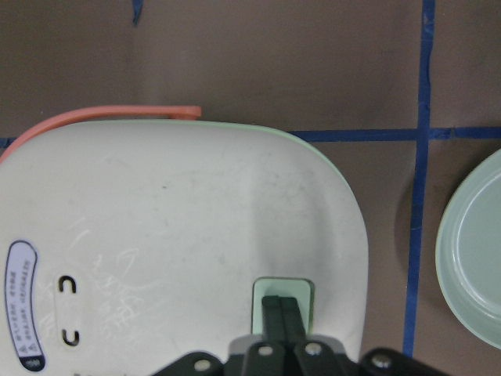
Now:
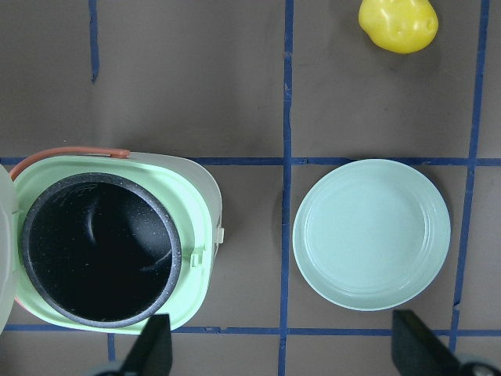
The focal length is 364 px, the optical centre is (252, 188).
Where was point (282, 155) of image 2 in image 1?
[415, 125]
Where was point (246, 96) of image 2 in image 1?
[362, 36]
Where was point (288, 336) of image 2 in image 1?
out of view
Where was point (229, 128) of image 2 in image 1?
[335, 85]
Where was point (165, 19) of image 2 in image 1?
out of view
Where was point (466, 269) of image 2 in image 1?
out of view
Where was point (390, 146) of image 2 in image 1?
out of view
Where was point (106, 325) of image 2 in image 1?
out of view
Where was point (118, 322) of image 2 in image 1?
out of view
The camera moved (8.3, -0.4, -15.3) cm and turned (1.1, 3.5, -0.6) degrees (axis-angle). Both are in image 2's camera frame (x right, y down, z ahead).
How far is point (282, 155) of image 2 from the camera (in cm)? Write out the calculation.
In image 1: (415, 125)
Lens distortion: small
Without the rotation = (415, 125) rotated by (-1.1, -3.5, 0.6) degrees = (389, 135)
Parallax in x = 389 - 282 = 107 px
Pixels from centre = 389 - 252 = 137 px
Depth = (focal length · move right - pixels from centre · move ahead) / parallax = (364 · 8.3 - 137 · (-15.3)) / 107 = (3021.2 - (-2096.1)) / 107 = 5117.3 / 107 = 47.8 cm
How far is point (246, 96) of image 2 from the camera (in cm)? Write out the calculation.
In image 1: (362, 36)
Lens distortion: small
Without the rotation = (362, 36) rotated by (-1.1, -3.5, 0.6) degrees = (339, 48)
Parallax in x = 339 - 246 = 93 px
Pixels from centre = 339 - 252 = 87 px
Depth = (focal length · move right - pixels from centre · move ahead) / parallax = (364 · 8.3 - 87 · (-15.3)) / 93 = (3021.2 - (-1331.1)) / 93 = 4352.3 / 93 = 46.8 cm
